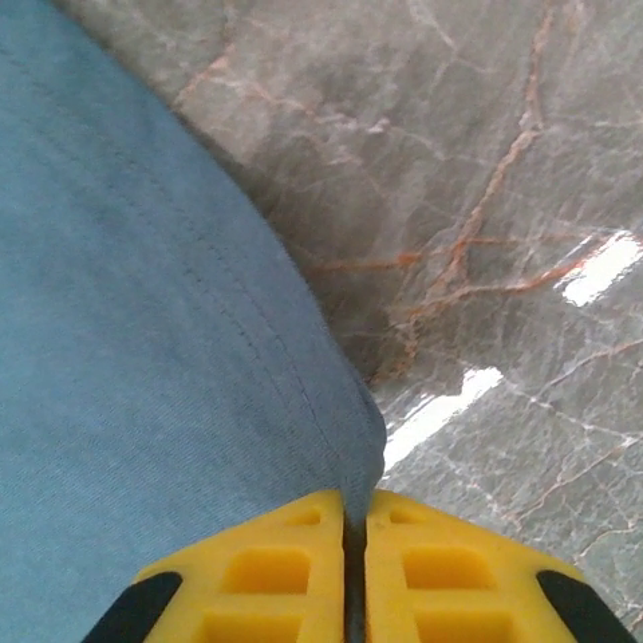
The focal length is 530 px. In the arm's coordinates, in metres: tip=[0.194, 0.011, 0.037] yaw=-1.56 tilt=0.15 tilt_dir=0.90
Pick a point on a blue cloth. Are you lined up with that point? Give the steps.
Blue cloth: at (141, 387)
Going straight down, the gripper lands at: (372, 429)
Offset right in the image ≈ -0.052 m
Offset up in the image ≈ 0.010 m
Image right, in the arm's axes = (cos(yaw), sin(yaw)) = (cos(-1.56), sin(-1.56)) = (0.011, -1.000)
Image up, in the arm's axes = (-sin(yaw), cos(yaw)) = (1.000, 0.011)
Move = offset right × image right + offset up × image up = -0.052 × (0.011, -1.000) + 0.010 × (1.000, 0.011) = (0.009, 0.052) m
Goal = tip + move = (0.194, 0.011) + (0.009, 0.052) = (0.203, 0.063) m
Length of the move = √(0.009² + 0.052²) = 0.053 m
Lined up (within 0.02 m)? 0.053 ≥ 0.02, so no
